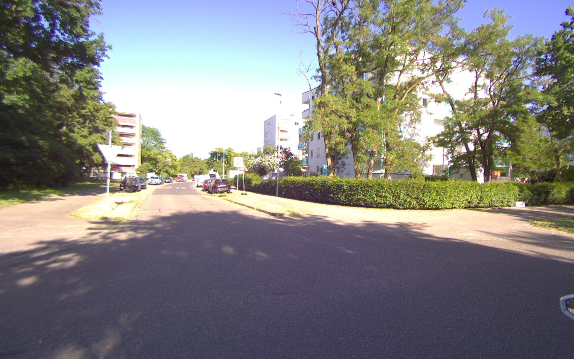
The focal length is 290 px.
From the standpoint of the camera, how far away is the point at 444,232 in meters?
9.64

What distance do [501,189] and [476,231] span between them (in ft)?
36.2

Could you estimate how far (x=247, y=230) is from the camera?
346 inches

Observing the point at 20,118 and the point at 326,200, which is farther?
the point at 20,118

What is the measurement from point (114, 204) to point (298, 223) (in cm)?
960

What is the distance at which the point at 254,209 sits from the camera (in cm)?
1545

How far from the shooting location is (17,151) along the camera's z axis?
22.1 metres

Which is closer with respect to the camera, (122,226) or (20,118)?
(122,226)

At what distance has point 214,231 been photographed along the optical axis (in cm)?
855

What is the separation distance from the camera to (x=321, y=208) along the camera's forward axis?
1516 centimetres

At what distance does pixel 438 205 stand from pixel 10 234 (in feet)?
57.1

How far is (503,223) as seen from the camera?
1141 cm

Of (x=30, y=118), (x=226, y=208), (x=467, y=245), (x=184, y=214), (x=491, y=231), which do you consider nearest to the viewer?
(x=467, y=245)

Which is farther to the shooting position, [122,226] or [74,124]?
[74,124]

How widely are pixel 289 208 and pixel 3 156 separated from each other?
2143 cm

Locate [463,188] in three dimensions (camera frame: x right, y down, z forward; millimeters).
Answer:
(9714, 332, 16378)

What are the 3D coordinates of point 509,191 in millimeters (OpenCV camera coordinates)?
(14185, 618, 18958)

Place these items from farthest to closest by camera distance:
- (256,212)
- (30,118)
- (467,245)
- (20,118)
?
(30,118) → (20,118) → (256,212) → (467,245)

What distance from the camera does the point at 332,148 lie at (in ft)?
79.6

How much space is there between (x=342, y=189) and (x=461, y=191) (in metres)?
6.55

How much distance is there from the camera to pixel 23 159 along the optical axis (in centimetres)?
2163

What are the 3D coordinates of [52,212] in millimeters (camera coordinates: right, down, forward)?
(-8715, 1107, 10841)

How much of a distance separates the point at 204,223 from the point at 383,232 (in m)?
5.83
